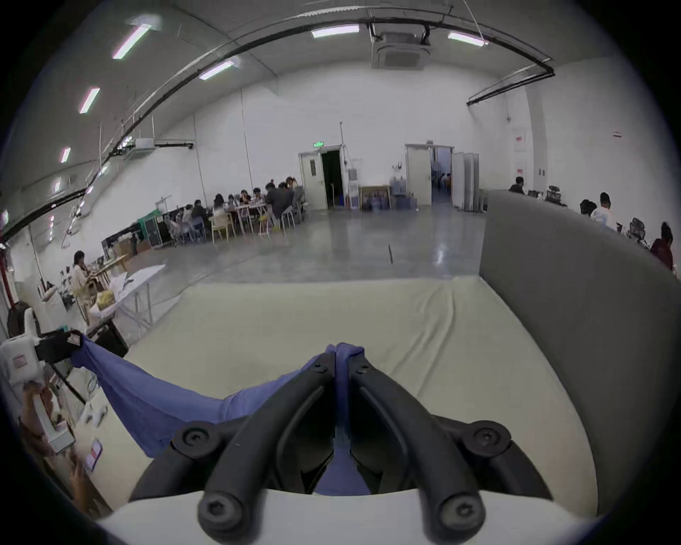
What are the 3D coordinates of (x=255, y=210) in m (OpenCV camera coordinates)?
(-2.353, -1.732, 5.127)

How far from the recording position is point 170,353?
0.690 metres

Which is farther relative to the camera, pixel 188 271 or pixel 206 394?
pixel 188 271

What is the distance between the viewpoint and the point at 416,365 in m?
0.592

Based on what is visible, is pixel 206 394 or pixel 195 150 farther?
pixel 195 150

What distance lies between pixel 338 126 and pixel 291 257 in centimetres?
523.9

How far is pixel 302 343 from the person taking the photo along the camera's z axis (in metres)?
0.747

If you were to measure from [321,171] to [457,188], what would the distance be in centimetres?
461.7

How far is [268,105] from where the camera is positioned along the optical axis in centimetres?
522.7

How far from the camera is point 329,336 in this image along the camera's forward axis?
30.50 inches

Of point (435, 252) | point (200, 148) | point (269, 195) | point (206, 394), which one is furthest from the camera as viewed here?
point (200, 148)

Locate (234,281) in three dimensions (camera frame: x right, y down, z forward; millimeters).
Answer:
(-1429, 121, 2493)

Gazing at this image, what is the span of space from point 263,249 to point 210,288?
2.505 meters

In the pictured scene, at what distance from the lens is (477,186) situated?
15.973 ft

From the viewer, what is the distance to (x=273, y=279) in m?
2.449

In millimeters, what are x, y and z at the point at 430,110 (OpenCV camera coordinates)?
(3009, -5437, 4853)

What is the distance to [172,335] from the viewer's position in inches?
31.73

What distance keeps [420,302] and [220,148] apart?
8778 millimetres

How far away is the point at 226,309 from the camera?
1001 millimetres

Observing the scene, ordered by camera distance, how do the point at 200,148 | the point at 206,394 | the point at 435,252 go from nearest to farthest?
the point at 206,394 < the point at 435,252 < the point at 200,148

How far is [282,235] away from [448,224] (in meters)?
3.832

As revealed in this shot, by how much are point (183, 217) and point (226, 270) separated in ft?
12.436

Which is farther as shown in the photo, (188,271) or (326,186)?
(326,186)
